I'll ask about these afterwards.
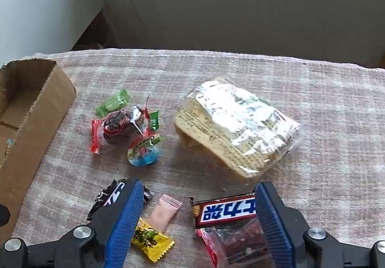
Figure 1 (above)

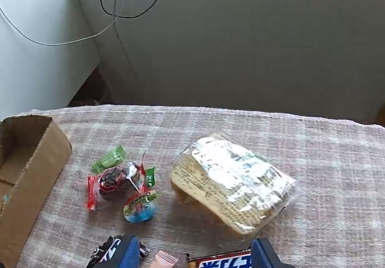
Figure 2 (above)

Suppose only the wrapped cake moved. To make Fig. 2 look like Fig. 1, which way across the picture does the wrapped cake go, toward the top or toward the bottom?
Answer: toward the top
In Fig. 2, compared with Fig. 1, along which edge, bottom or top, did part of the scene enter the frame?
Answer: top
